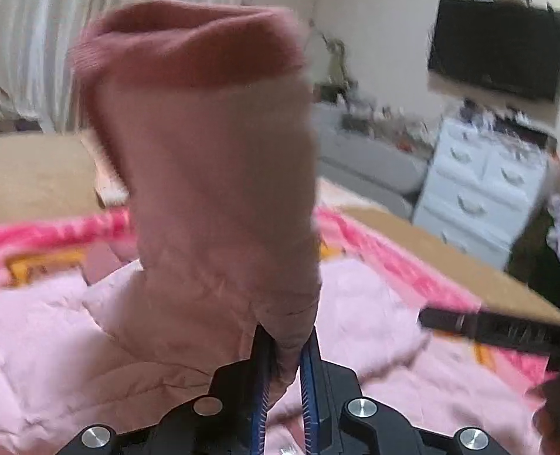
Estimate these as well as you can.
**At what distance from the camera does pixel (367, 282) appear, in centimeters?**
46 centimeters from the camera.

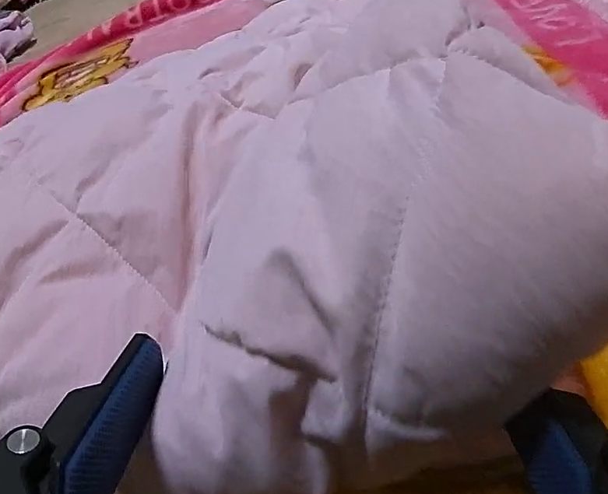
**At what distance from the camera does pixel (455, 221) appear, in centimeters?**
8 centimeters from the camera.

